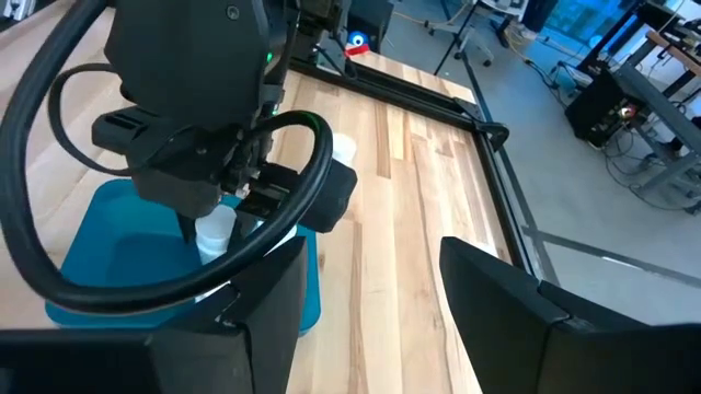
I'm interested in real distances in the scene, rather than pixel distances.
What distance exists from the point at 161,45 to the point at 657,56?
13.647ft

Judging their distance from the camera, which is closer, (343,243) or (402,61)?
(343,243)

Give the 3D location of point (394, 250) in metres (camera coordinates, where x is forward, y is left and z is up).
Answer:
(0.446, -0.058, -0.069)

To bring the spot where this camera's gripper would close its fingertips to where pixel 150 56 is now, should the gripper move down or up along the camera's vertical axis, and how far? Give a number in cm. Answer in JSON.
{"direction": "up", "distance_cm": 7.6}

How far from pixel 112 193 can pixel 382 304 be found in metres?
0.282

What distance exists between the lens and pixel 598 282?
1.935m

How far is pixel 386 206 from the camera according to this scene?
1.615 feet

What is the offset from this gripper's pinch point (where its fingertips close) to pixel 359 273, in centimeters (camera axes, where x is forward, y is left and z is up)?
(29.8, -0.3, -7.0)

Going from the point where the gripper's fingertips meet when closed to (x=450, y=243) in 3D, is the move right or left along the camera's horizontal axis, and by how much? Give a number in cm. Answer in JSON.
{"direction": "right", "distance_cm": 1.9}

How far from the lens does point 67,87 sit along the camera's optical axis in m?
0.432

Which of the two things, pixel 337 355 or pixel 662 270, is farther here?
pixel 662 270

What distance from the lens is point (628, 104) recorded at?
2910 mm

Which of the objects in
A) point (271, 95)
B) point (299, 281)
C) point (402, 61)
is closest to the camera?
point (299, 281)

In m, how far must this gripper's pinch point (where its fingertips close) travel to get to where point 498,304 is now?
0.039

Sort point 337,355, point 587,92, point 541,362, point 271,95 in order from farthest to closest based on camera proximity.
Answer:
point 587,92 → point 337,355 → point 271,95 → point 541,362

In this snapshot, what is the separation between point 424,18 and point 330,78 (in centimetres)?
365.1

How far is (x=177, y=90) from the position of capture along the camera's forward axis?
15.5cm

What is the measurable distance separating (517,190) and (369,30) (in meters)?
1.334

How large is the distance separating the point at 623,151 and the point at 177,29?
12.808 feet

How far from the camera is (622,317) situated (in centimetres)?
6.2

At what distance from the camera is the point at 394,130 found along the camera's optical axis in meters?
0.619

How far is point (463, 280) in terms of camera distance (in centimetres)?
9.2

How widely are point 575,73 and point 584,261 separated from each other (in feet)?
9.370

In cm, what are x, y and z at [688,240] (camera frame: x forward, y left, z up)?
(258.2, -248.5, -33.2)

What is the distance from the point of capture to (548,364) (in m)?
0.062

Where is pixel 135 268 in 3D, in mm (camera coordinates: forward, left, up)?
(324, 195, -68)

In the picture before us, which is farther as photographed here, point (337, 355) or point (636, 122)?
point (636, 122)
